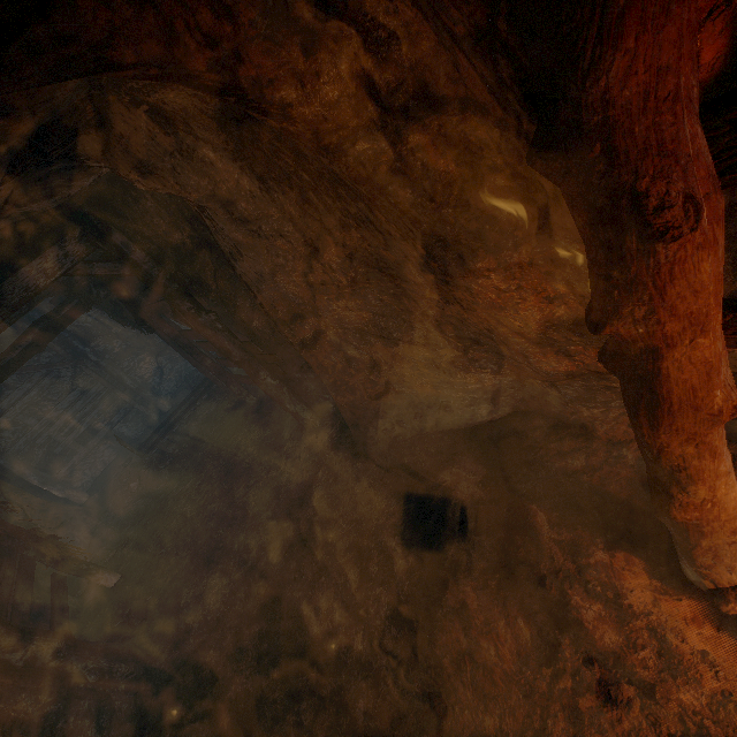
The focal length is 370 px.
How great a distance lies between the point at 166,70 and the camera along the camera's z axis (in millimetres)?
1422

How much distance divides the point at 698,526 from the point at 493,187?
2.16 m

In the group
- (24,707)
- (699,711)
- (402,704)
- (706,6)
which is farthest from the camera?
(24,707)

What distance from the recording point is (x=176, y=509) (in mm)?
7309

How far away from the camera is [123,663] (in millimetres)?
4828

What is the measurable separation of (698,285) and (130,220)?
5726 millimetres

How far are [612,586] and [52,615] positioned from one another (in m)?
7.20

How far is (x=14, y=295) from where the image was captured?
419cm

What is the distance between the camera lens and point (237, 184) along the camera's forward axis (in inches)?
120

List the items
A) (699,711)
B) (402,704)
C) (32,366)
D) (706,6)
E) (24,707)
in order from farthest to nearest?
1. (32,366)
2. (24,707)
3. (402,704)
4. (699,711)
5. (706,6)

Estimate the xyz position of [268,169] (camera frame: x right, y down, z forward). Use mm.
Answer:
(-750, -1496, 2775)

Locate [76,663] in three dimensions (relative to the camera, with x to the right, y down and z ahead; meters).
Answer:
(-3.52, 3.57, 4.45)

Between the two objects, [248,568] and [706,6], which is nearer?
[706,6]

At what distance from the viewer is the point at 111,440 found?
39.7 ft

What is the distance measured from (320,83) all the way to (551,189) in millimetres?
1093

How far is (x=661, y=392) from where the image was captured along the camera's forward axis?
1395 millimetres

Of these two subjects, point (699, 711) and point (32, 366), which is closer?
point (699, 711)

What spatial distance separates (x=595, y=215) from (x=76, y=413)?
13914mm

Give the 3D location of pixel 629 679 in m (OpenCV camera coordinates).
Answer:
(1.78, 2.13, 2.52)

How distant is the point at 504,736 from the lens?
2.62m

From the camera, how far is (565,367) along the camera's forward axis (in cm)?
291

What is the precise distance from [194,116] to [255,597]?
17.2 ft

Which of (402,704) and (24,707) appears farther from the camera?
(24,707)
